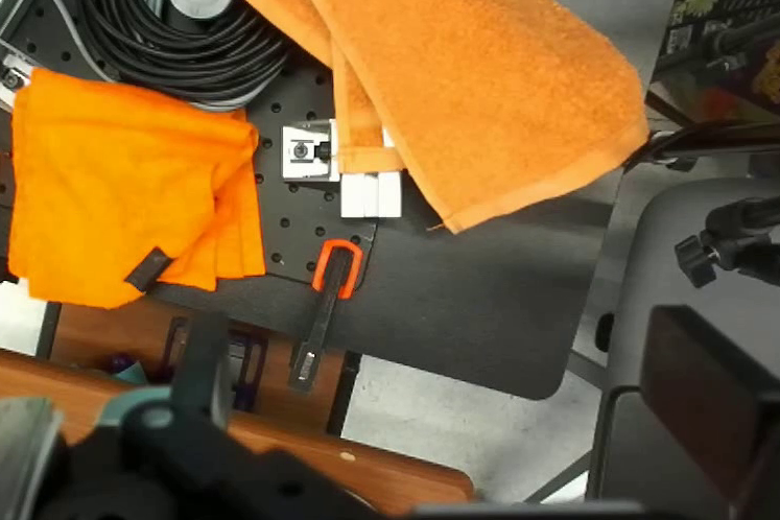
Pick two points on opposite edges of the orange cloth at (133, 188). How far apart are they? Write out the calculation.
Real span ≈ 16.5 cm
Endpoints: (16, 186), (256, 192)
Apparent span = √((256 - 16)² + (192 - 186)²) = 240 px
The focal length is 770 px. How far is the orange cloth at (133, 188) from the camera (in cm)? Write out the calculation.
Distance = focal length × real span / apparent span = 770 × 16.5 / 240 = 52.9 cm
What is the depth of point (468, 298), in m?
0.543
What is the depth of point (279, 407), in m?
1.237
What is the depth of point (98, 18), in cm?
50.0
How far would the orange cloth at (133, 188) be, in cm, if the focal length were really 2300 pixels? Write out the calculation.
Distance = focal length × real span / apparent span = 2300 × 16.5 / 240 = 158.1 cm
